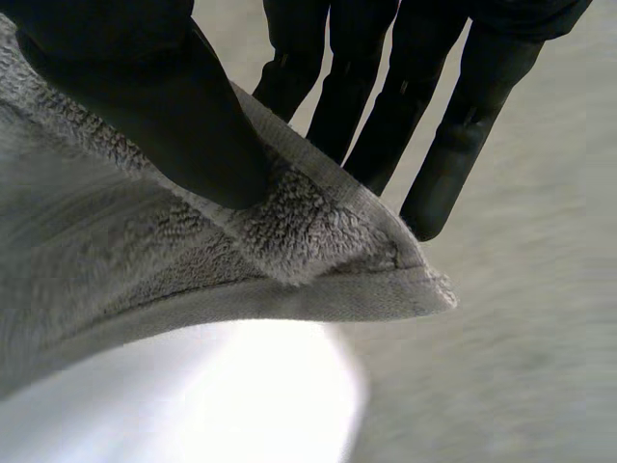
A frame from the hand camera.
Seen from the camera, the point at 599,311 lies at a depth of 20.8 in.
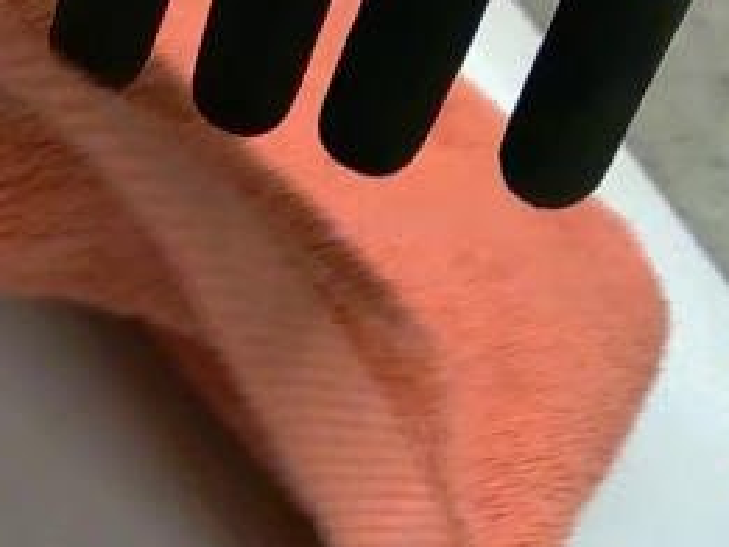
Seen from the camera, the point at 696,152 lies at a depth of 25.4 in.
